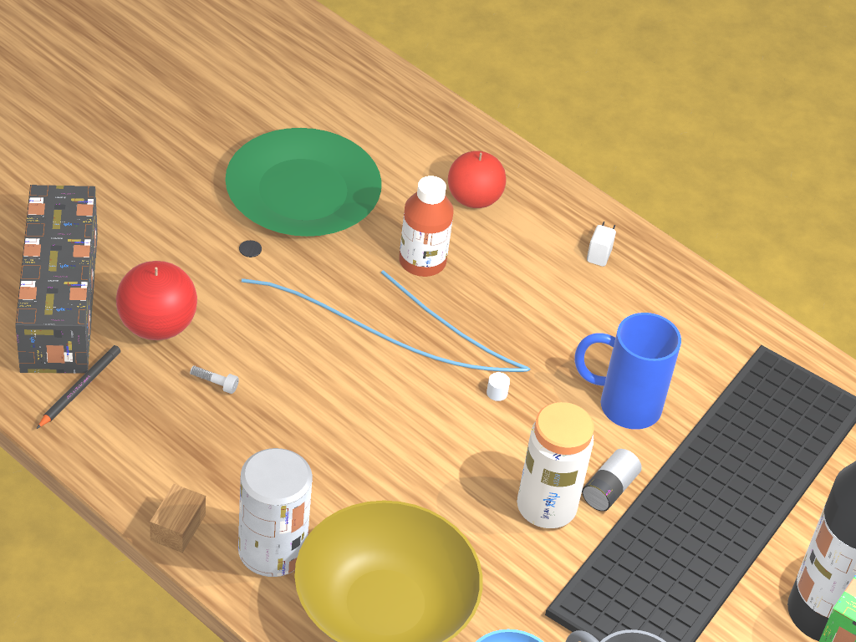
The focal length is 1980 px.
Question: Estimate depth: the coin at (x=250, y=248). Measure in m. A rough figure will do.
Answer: approximately 2.2 m

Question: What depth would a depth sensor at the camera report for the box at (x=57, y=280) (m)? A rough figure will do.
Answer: approximately 2.0 m

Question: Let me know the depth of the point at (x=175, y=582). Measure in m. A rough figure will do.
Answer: approximately 1.9 m

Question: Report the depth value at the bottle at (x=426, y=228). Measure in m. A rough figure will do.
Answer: approximately 2.1 m

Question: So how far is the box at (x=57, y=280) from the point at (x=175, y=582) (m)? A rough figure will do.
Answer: approximately 0.4 m

